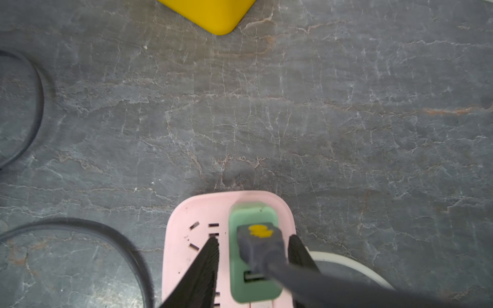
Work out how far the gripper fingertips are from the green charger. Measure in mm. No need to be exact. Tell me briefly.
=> Distance from the fingertips to the green charger: 16 millimeters.
